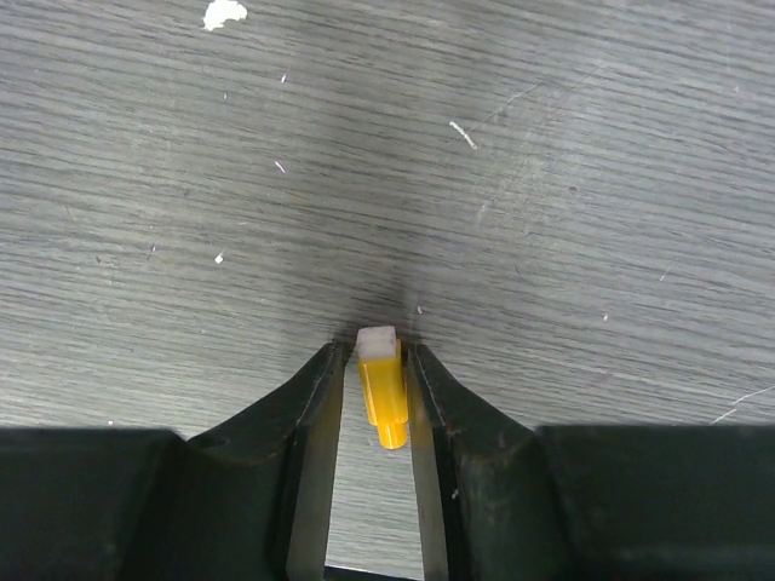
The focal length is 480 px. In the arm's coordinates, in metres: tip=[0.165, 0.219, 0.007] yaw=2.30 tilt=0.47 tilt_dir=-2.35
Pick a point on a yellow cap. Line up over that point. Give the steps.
Yellow cap: at (380, 375)
Going straight down, the gripper lands at: (374, 352)
Offset right in the picture ≈ 0.003 m
Offset up in the picture ≈ -0.001 m
Picture right, in the arm's axes = (cos(yaw), sin(yaw)) = (cos(2.30), sin(2.30)) = (-0.666, 0.746)
Picture up, in the arm's axes = (-sin(yaw), cos(yaw)) = (-0.746, -0.666)
Move = offset right × picture right + offset up × picture up = 0.003 × (-0.666, 0.746) + (-0.001) × (-0.746, -0.666) = (-0.001, 0.003) m
Goal = tip + move = (0.165, 0.219) + (-0.001, 0.003) = (0.164, 0.222) m
Distance to move = √((-0.001)² + 0.003²) = 0.003 m
Already lined up (within 0.02 m)? 0.003 < 0.02, so yes
